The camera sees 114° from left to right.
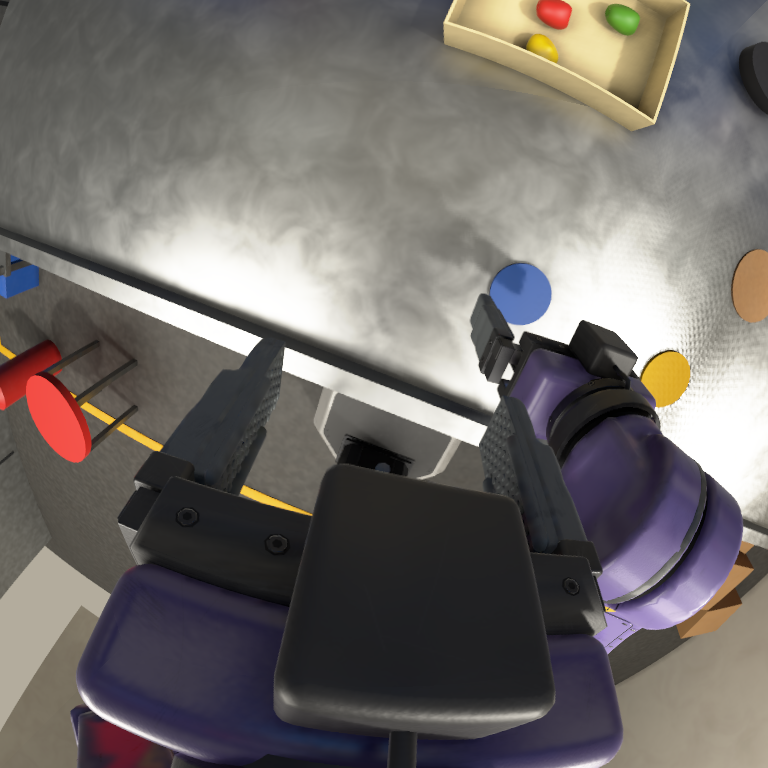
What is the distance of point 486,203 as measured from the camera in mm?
363

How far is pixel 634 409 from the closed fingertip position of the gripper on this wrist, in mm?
135

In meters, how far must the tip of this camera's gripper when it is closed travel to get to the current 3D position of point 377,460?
1.08

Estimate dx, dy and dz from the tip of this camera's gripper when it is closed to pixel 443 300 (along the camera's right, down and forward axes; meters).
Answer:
(0.064, -0.098, 0.260)

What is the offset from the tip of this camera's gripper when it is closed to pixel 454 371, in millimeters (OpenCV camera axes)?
(82, -20, 296)

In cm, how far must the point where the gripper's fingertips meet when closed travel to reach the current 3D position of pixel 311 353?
30.7

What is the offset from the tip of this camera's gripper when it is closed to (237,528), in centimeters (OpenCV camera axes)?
(-2.9, 2.1, -9.4)

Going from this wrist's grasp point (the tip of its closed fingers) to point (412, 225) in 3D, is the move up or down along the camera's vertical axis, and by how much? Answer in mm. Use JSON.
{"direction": "up", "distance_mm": 174}

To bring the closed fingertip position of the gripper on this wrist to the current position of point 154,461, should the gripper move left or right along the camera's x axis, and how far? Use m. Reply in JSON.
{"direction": "left", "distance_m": 0.057}

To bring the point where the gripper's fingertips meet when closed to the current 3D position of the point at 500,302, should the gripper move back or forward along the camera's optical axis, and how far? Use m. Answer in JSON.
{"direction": "forward", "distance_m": 0.244}

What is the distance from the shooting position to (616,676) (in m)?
2.46

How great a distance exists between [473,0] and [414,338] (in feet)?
1.32

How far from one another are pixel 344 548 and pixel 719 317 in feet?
1.80

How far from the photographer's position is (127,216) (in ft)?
1.38

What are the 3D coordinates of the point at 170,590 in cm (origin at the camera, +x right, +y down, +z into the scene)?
(-3.4, 3.3, 4.9)

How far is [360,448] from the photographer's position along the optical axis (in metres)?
1.24

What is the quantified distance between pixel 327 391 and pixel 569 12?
3.760 ft

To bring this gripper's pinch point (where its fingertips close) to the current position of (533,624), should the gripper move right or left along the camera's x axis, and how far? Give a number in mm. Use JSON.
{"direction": "right", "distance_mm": 16}

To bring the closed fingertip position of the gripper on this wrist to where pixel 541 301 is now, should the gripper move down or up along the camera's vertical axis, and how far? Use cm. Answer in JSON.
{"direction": "up", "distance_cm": 9.6}

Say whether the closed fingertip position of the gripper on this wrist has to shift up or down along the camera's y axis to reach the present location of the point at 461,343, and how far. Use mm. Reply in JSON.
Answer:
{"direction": "up", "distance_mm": 52}
